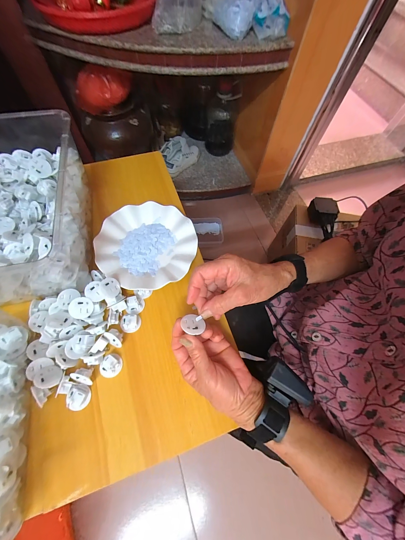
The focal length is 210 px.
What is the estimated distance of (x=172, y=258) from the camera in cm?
39.7

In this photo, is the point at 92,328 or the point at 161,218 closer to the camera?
the point at 92,328

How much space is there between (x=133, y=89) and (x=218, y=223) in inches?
26.98

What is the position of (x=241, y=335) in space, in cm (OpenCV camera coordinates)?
(7.9, 13.3, 42.3)

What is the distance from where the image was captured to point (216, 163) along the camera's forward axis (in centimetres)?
117.7

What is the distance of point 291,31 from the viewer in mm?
655

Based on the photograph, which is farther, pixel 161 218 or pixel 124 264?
pixel 161 218

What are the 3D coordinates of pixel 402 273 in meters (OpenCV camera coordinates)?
(0.220, 0.004, 0.231)

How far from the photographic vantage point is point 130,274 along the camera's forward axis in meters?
0.37

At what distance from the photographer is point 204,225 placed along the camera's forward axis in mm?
1053

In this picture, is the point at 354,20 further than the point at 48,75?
No

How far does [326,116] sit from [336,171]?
446 mm

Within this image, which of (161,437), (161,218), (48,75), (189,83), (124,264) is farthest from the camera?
(189,83)

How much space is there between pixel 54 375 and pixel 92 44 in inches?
34.83

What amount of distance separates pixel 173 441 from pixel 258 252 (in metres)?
0.84

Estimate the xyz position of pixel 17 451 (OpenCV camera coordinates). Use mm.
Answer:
(-224, 221, 255)

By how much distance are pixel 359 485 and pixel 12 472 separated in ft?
1.29

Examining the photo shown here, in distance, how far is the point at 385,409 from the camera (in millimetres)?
200

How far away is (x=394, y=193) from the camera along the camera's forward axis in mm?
296

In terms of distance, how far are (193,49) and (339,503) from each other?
0.97 m

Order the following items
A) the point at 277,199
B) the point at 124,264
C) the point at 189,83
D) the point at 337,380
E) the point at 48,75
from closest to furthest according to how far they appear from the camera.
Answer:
the point at 337,380
the point at 124,264
the point at 48,75
the point at 189,83
the point at 277,199

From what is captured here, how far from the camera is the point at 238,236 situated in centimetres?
103.0

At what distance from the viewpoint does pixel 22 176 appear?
39.3cm
